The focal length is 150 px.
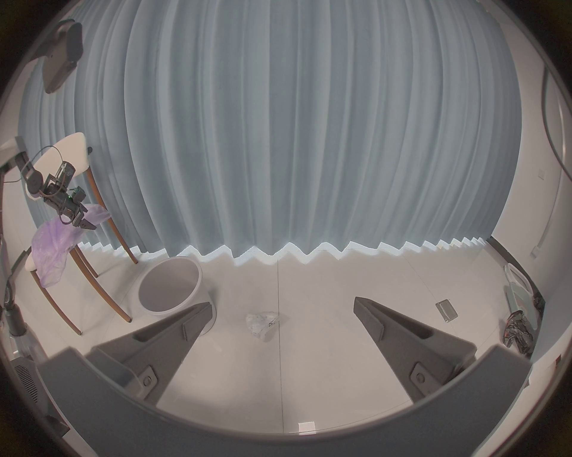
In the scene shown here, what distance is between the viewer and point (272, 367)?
0.383m

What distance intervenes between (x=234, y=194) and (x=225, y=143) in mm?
210

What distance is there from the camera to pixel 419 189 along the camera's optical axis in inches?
23.59

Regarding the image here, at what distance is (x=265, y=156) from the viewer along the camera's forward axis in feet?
1.719

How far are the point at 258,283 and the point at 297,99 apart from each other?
0.761 metres

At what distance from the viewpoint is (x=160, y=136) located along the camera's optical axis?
0.508 m

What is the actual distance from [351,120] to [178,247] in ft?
3.444

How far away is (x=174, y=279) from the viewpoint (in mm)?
501

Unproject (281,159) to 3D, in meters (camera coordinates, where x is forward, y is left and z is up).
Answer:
(0.567, 0.011, 0.269)

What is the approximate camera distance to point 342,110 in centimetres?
44.9

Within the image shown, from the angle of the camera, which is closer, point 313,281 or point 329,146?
point 329,146

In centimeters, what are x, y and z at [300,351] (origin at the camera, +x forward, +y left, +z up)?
(42.7, -5.3, -40.6)

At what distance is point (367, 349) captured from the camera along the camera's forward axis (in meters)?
0.407

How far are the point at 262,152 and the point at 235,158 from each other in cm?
12.4

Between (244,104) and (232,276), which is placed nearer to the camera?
(244,104)

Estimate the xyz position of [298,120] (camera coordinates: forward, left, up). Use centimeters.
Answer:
(50.0, -4.9, 40.2)

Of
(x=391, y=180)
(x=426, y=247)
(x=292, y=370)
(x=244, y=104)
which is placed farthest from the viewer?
(x=426, y=247)

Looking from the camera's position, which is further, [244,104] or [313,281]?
[313,281]

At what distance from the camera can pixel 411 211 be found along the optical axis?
0.669 metres

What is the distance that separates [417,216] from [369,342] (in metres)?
0.676

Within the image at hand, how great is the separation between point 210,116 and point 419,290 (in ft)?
3.882

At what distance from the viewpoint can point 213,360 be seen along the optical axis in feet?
1.259

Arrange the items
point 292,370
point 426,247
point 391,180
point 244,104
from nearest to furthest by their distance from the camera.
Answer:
point 292,370, point 244,104, point 391,180, point 426,247
